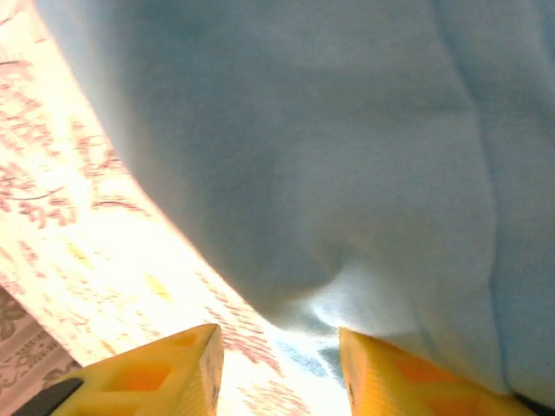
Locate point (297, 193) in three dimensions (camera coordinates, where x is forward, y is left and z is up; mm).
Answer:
(73, -4, 3)

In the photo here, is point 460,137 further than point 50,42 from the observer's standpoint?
No

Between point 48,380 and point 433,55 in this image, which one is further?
point 48,380

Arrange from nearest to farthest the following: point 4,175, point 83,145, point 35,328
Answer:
point 83,145 → point 4,175 → point 35,328

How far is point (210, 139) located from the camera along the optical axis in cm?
7.6

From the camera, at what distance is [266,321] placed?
11.0 centimetres

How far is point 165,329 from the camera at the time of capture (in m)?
0.171

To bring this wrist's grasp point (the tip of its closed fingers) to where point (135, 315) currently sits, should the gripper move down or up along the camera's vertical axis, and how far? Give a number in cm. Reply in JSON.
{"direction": "down", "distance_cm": 2.2}

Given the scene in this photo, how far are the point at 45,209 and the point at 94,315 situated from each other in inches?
4.09

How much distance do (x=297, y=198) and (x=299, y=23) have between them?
34mm

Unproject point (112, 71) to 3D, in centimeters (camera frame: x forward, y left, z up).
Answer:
(7.9, 4.0, 3.2)

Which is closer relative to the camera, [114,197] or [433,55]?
[433,55]

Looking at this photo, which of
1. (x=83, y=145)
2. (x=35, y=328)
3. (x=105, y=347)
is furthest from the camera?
(x=35, y=328)

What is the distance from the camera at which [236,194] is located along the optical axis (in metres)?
0.083

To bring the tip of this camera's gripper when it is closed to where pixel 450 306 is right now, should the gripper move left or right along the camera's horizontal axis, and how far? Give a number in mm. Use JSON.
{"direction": "right", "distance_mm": 32}

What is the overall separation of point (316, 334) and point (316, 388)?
38mm

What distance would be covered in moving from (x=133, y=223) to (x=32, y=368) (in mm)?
467

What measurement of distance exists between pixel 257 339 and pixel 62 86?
0.335 ft

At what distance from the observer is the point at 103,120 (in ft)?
0.304

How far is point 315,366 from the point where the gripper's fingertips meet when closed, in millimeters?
29

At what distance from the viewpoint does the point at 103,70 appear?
0.265 feet

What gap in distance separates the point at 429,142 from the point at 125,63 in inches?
2.63

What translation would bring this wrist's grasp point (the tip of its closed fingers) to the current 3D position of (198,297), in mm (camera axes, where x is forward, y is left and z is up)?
(35, 32, 1)

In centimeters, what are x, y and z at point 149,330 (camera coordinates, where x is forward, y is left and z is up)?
(18.5, 7.2, -6.8)

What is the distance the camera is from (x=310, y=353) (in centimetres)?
11.0

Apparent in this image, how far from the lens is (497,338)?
0.203 ft

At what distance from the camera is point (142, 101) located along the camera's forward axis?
0.080 meters
